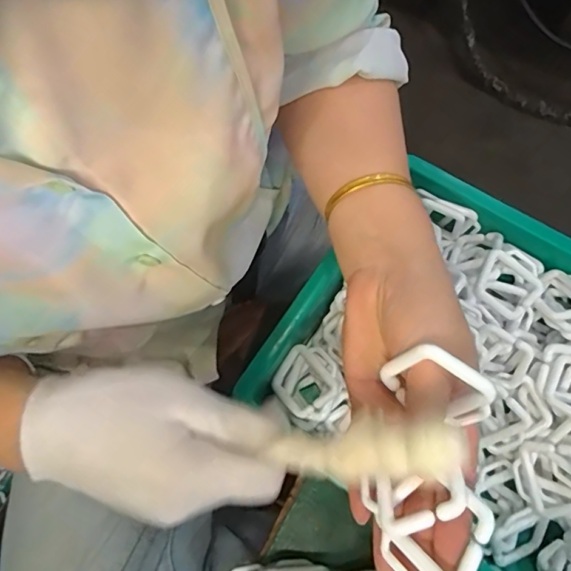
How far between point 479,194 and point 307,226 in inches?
8.97

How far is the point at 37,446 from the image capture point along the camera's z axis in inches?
9.68

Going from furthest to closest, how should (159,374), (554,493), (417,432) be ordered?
(554,493), (159,374), (417,432)

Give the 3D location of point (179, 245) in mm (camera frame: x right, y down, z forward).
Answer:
(-57, -23, 265)

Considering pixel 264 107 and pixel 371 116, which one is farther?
pixel 371 116

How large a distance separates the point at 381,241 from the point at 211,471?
0.501 ft

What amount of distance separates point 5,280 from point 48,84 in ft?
0.324

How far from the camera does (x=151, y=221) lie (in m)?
0.248

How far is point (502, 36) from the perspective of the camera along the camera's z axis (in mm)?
1361

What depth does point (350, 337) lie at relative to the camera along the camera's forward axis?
0.925 feet

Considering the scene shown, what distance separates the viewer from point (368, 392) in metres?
0.274

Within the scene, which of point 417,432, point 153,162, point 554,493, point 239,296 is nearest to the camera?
point 417,432

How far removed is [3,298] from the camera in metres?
0.238

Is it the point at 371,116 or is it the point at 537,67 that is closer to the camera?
the point at 371,116

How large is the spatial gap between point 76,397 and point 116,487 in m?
0.048

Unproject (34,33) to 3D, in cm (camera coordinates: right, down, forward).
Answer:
(-8.9, -9.0, 17.2)

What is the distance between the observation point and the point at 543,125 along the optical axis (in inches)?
53.75

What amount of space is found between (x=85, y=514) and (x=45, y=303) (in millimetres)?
289

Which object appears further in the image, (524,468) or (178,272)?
(524,468)

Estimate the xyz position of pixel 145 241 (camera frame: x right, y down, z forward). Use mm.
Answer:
(-73, -24, 256)

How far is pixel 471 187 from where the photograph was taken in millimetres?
399

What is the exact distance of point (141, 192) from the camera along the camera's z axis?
23.7 cm

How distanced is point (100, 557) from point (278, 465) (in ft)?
0.963
